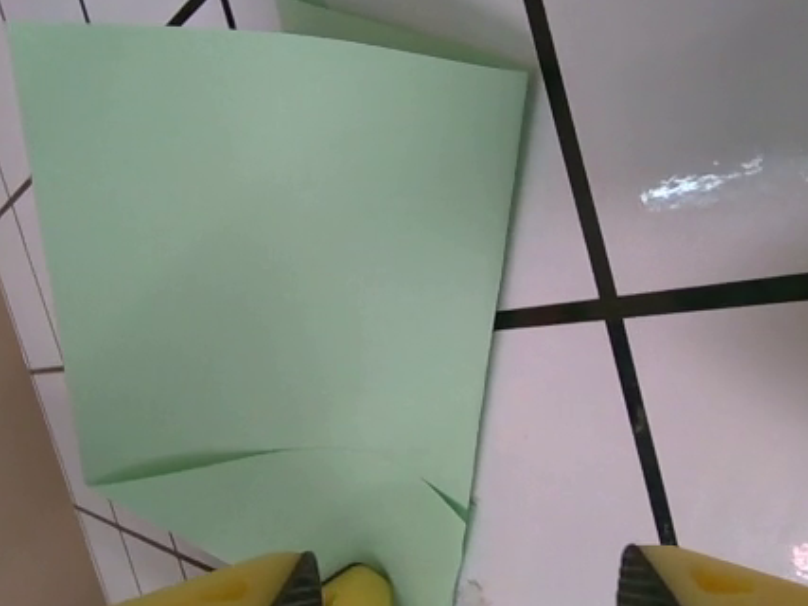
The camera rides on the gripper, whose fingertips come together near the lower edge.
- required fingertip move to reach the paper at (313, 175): 3.3 centimetres left, then 2.6 centimetres up, then 9.3 centimetres forward
